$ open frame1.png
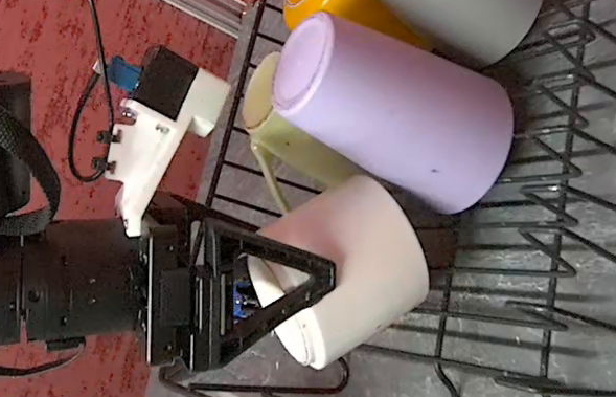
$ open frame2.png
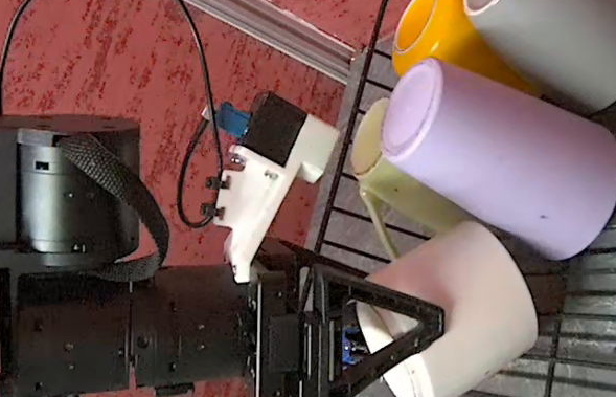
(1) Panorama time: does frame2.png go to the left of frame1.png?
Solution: Yes.
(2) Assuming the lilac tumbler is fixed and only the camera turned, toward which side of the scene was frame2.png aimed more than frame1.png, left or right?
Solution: Left.
